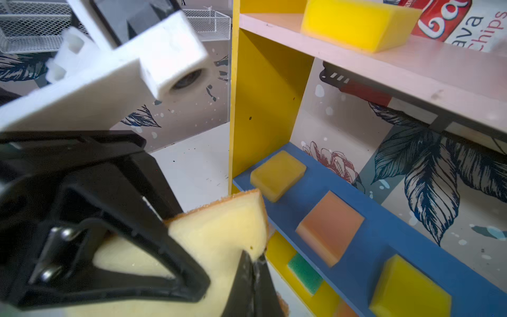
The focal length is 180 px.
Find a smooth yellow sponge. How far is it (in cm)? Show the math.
Location: (275, 176)
Edge pixels: (265, 161), (290, 187)
Size in the image = √((290 - 265)² + (187 - 161)²) = 36 px
Real size ≈ 7.2 cm
Depth = focal length · real size / size in the image = 180 · 7.2 / 36 = 36.0 cm
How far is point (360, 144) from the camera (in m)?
0.491
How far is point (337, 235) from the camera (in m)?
0.284
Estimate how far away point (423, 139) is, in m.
0.389
